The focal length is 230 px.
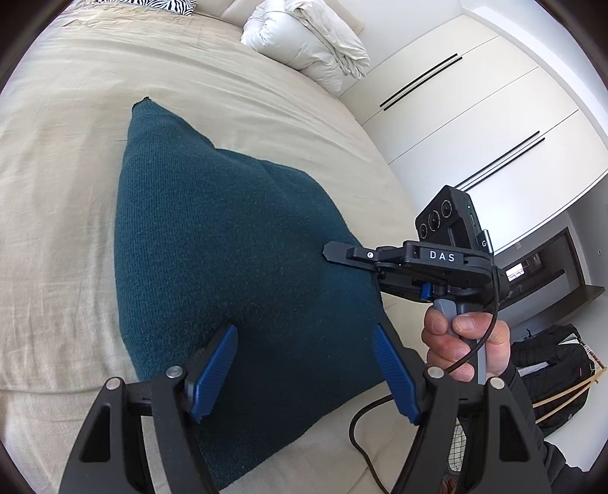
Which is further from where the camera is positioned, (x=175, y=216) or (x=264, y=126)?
(x=264, y=126)

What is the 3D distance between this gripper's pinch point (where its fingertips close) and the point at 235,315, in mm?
38

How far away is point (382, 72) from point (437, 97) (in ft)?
2.16

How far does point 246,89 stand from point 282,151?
8.32 inches

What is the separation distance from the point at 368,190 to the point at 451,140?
57.58 inches

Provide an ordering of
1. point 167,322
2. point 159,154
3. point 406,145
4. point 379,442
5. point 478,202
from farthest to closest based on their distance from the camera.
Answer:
point 406,145, point 478,202, point 379,442, point 159,154, point 167,322

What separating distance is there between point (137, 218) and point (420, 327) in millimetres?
432

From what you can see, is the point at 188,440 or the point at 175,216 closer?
the point at 188,440

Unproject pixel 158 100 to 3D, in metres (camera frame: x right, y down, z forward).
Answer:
(-0.184, -0.206, 0.199)

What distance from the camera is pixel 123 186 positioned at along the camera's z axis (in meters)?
0.10

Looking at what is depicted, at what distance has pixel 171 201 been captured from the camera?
0.361 feet

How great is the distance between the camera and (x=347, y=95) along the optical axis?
6.180 ft

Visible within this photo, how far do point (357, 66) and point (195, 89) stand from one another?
3.545 feet

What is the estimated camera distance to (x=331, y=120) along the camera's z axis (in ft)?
2.18

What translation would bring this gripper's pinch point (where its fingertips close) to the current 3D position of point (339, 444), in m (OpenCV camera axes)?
(0.031, 0.121, 0.024)

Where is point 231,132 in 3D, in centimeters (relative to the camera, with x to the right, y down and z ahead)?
(-9.7, -17.7, 27.1)

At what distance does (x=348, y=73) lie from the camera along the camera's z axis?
36.63 inches

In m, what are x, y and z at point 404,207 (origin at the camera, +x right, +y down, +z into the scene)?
(0.360, -0.197, 0.766)

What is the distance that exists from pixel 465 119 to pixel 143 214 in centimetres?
202.3

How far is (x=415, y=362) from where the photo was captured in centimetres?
7.5

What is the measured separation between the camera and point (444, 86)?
125.2 centimetres

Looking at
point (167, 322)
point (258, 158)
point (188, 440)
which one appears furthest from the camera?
point (258, 158)

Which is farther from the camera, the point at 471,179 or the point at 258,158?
the point at 471,179

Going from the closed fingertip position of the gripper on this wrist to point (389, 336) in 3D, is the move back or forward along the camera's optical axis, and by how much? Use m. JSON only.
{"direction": "back", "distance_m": 0.039}

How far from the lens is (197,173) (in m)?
0.13

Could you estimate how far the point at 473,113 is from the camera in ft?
3.76

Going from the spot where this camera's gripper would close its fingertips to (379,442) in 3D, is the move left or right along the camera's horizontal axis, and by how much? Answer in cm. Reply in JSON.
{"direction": "right", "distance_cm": 8.0}
